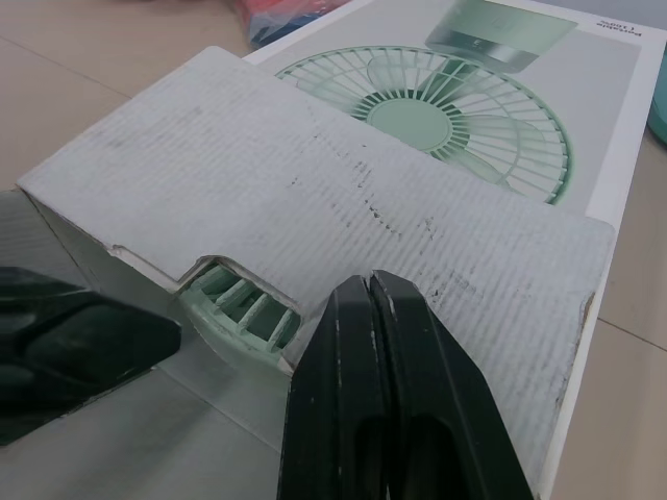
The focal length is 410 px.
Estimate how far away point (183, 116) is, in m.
0.14
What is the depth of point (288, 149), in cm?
13.2
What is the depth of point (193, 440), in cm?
15.5
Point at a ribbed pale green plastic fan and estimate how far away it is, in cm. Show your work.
Location: (460, 111)
Edges: (326, 52), (571, 161)
Size in the image = √((571 − 326)² + (161 − 52)²) = 268 px
Physical size ≈ 10.5 cm
Depth = focal length × physical size / size in the image = 410 × 10.5 / 268 = 16.1 cm
